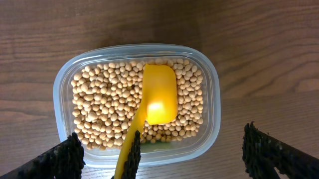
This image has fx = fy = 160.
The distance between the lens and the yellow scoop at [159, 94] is fifteen centimetres.
